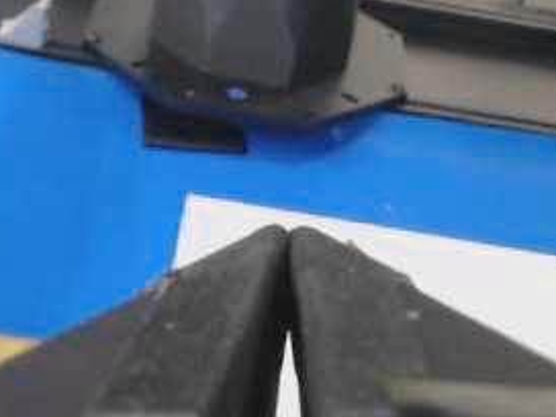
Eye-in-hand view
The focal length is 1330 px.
estimated depth of the spot at <90, 287>: 60 centimeters
the spot at <420, 217> distance from viewpoint: 69 centimeters
point-to-point distance the spot at <78, 109>–the spot at <270, 109>: 11 centimeters
the spot at <90, 287> → the spot at <68, 43> length: 24 centimeters
the spot at <68, 43> camera distance: 79 centimeters
lens-to-spot at <489, 258> distance: 67 centimeters
the spot at <78, 109> camera range: 73 centimeters
